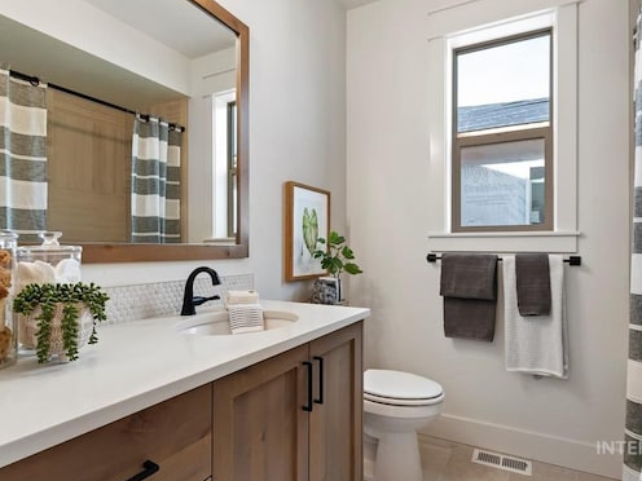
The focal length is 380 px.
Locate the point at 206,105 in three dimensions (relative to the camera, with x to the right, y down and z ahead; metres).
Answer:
(-0.44, -0.52, 1.52)

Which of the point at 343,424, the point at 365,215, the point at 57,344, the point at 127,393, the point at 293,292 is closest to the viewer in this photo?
the point at 127,393

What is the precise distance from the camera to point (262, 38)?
183cm

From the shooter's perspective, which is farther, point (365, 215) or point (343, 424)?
point (365, 215)

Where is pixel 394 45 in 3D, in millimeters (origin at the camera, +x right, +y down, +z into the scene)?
(463, -1216, 2383)

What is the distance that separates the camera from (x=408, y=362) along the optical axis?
2297mm

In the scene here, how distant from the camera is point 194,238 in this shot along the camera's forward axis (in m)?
1.47

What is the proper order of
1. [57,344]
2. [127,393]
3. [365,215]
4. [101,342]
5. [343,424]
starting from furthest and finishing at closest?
[365,215] → [343,424] → [101,342] → [57,344] → [127,393]

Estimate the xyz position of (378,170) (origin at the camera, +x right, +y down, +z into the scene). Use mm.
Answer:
(372, -447, 2423)

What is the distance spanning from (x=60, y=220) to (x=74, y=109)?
31 cm

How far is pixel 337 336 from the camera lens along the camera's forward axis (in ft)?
4.06

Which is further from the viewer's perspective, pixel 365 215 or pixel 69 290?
pixel 365 215

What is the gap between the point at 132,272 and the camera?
4.09 ft

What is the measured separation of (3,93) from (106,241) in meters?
0.43

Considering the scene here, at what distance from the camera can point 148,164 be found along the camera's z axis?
1.30 m

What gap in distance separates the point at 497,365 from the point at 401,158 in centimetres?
132

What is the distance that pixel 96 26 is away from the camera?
1.18m

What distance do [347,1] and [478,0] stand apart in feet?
2.67

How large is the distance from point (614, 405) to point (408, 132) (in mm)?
1798

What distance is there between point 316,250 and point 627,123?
1.66m

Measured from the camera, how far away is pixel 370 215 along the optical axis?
2448 millimetres

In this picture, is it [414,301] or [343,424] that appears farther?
[414,301]

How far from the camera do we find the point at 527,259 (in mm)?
1916
